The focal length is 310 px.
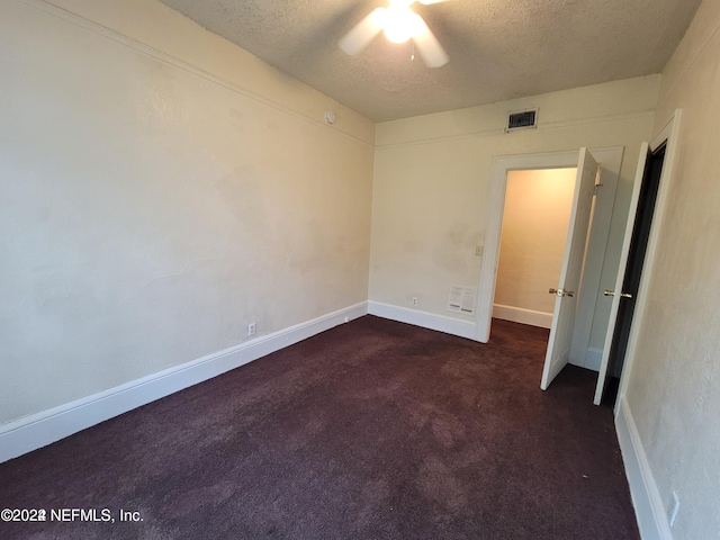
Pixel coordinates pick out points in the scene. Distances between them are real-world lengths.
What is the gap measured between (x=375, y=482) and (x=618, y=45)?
336 centimetres

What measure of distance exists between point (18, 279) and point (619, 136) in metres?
4.61

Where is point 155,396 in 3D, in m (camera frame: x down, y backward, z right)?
(0.96, -2.33, -1.54)

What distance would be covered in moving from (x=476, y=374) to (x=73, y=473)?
9.71 ft

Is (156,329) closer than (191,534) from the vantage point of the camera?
No

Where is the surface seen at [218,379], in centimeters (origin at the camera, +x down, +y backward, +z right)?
(95, -267, -122)

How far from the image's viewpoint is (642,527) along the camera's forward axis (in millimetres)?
1450

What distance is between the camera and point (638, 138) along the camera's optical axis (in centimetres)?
277

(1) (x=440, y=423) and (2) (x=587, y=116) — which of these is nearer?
(1) (x=440, y=423)

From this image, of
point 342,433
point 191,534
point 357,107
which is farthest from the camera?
point 357,107

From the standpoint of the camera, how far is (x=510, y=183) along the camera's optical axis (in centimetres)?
452

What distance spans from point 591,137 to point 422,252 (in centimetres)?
209

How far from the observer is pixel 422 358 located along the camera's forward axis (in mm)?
3244

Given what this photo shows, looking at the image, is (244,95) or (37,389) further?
(244,95)

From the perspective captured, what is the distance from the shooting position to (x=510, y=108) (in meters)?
3.31

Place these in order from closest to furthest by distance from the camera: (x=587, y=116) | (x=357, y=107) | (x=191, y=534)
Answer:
(x=191, y=534) < (x=587, y=116) < (x=357, y=107)

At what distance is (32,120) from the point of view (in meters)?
1.65

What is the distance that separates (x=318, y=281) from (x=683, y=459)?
3116 millimetres

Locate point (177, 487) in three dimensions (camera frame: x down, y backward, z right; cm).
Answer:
(114, -161, -96)

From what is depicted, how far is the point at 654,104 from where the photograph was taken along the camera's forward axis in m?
2.66

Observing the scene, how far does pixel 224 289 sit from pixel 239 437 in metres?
1.22

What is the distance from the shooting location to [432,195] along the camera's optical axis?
12.9ft

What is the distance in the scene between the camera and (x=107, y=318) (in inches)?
80.0
